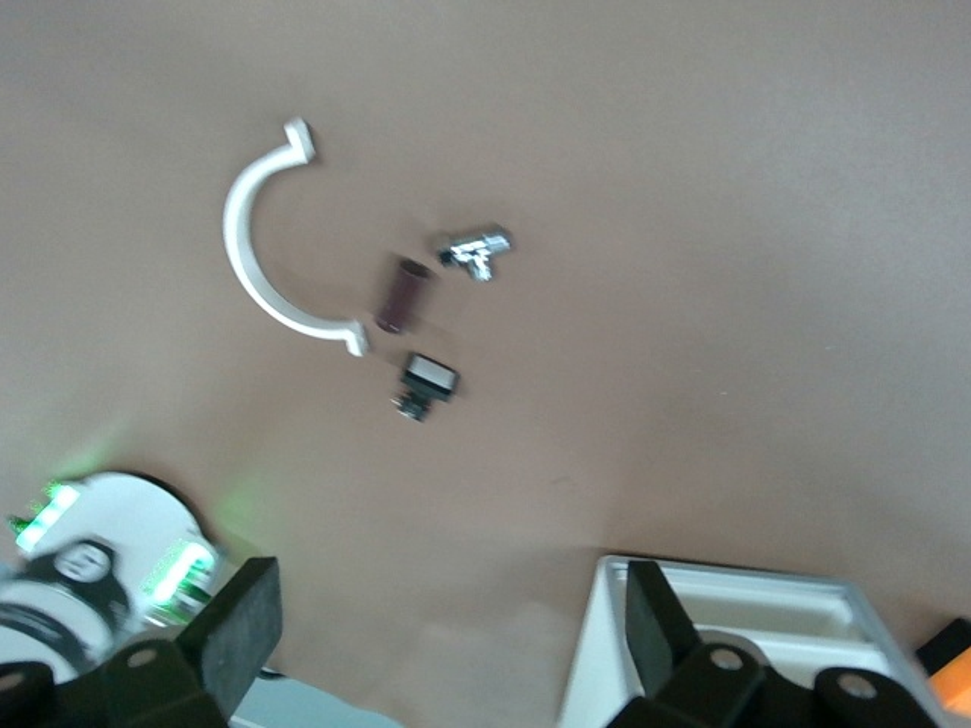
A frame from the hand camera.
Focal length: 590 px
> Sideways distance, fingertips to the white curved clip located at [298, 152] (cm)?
14.1 cm to the left.
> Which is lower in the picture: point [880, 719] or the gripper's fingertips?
Point [880, 719] is lower in the picture.
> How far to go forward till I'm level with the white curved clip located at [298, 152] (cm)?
About 31.4 cm along the axis.
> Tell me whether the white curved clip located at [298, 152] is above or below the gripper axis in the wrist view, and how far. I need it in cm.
Shift 20.7 cm up to line up.
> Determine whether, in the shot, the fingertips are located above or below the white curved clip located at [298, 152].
The fingertips appear below the white curved clip located at [298, 152] in the shot.
